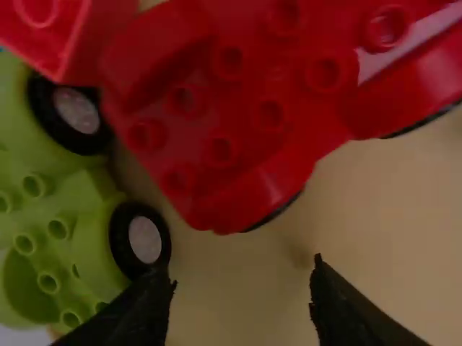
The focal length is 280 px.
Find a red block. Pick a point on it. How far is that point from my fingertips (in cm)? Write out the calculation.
Where the fingertips would meet: at (238, 277), depth ≈ 9.5 cm
Red block: at (244, 137), depth ≈ 7.3 cm
Ahead = object depth - fingertip depth = 7.3 - 9.5 = -2.2 cm
Right of the fingertips ≈ 0.1 cm
Down from the fingertips ≈ -4.4 cm
Straight-line distance = sqrt(ahead^2 + right^2 + down^2) = sqrt((-2.2)^2 + 0.1^2 + (-4.4)^2) = 4.9 cm
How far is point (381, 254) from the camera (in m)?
0.099
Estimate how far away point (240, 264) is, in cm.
11.1
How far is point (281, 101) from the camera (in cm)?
6.9
